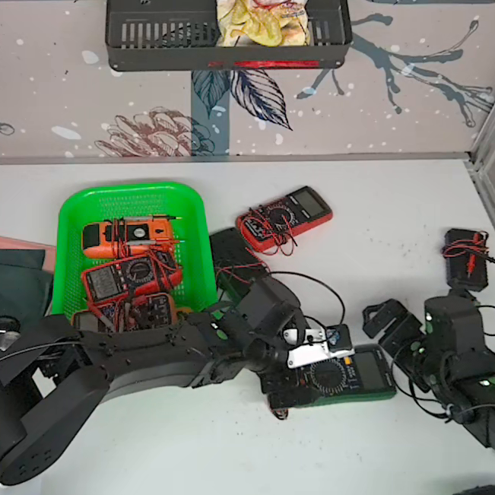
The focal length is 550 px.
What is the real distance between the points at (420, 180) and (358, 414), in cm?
56.2
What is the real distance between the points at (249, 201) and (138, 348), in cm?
63.1
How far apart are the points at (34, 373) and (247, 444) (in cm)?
44.3
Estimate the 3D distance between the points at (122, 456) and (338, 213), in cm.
61.9
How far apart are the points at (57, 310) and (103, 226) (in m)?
0.208
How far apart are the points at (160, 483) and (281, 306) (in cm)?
36.4
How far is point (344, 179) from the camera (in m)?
1.209
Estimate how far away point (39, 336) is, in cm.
50.6
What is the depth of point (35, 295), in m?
0.999
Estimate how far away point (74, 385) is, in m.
0.476
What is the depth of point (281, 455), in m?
0.841
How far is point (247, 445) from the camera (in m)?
0.847
